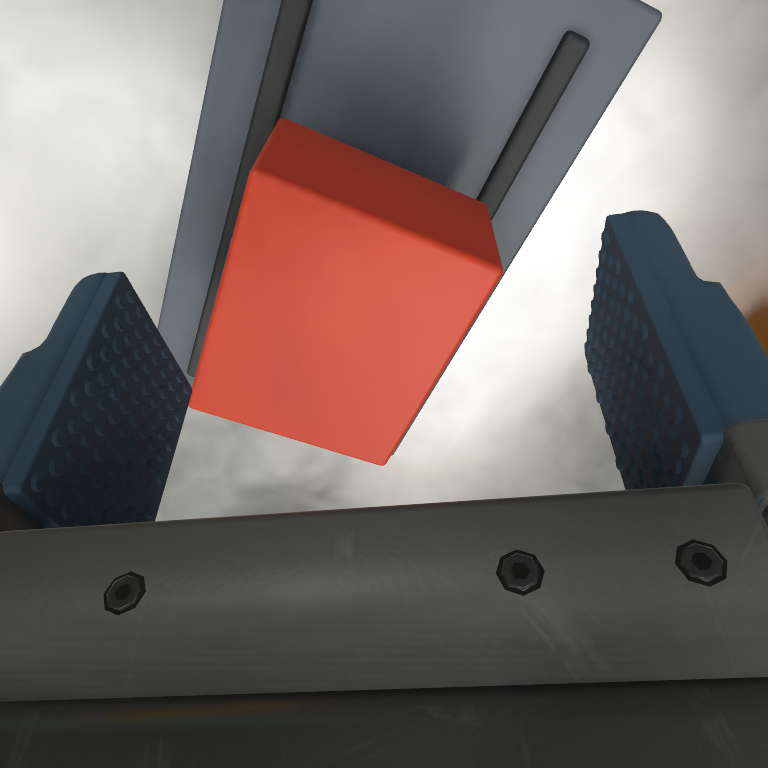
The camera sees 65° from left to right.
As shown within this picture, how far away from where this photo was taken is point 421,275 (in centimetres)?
16.9

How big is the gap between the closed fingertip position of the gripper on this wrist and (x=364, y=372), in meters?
0.063

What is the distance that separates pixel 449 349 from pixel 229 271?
0.228 ft

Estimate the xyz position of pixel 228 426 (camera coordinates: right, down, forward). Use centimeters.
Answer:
(-9.4, 2.6, 35.9)

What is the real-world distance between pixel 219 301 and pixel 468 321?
2.92 inches

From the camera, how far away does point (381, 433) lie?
0.687 ft

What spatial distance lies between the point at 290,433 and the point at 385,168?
3.72 inches

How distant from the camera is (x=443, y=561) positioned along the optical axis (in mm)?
63

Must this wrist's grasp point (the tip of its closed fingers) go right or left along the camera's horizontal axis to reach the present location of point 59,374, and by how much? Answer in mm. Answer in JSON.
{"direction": "left", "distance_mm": 53}

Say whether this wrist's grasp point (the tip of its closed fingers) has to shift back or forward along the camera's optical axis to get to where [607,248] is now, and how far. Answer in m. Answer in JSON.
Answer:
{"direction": "back", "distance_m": 0.018}

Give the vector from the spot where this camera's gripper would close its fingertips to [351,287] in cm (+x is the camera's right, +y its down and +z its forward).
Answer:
(-0.6, -1.3, 4.2)

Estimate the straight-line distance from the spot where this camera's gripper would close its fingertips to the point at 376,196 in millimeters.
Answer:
54

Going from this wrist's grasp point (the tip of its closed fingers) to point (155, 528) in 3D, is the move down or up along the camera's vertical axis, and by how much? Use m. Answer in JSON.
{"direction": "down", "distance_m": 0.033}

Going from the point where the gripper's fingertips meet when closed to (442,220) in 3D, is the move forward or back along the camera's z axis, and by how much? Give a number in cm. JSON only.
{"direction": "forward", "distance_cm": 4.5}

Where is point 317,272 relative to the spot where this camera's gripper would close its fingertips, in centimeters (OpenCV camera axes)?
(-1.6, -1.6, 3.9)

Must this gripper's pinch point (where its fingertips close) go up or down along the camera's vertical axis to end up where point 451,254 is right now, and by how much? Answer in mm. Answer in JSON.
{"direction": "up", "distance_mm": 20}

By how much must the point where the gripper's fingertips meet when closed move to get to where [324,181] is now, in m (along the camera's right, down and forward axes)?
(-0.013, -0.040, 0.032)

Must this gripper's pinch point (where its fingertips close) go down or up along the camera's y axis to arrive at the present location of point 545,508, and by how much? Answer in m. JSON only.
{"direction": "down", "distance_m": 0.029}

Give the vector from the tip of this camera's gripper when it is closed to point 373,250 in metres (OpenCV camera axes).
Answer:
(0.000, -0.022, 0.034)

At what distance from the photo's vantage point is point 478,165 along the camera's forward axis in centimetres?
21.8
